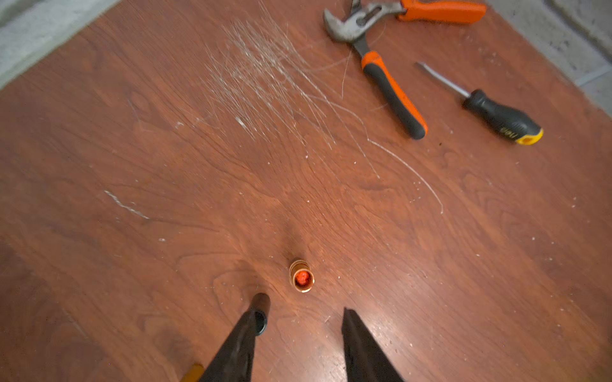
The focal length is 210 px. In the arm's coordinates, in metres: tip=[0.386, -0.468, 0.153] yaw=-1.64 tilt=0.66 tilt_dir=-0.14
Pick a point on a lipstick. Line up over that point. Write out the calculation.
Lipstick: pixel (301, 277)
Spot straight below the gripper: (295, 281)
Gap right in the image ≈ 0.006 m
Gap up in the image ≈ 0.001 m
Image right, in the arm's axes = (cos(yaw), sin(yaw)) = (cos(-1.64), sin(-1.64)) = (-0.069, -0.998)
Image up, in the arm's axes = (-sin(yaw), cos(yaw)) = (0.998, -0.069)
Move = gap right · image right + gap up · image up = 0.006 · (-0.069, -0.998) + 0.001 · (0.998, -0.069) = (0.001, -0.006) m
New position = tip + move = (0.386, -0.468) + (0.001, -0.006) = (0.387, -0.474) m
Length of the move = √(0.001² + (-0.006)²) = 0.006 m
Lined up before the move (within 0.02 m)? 0.006 < 0.02, so yes
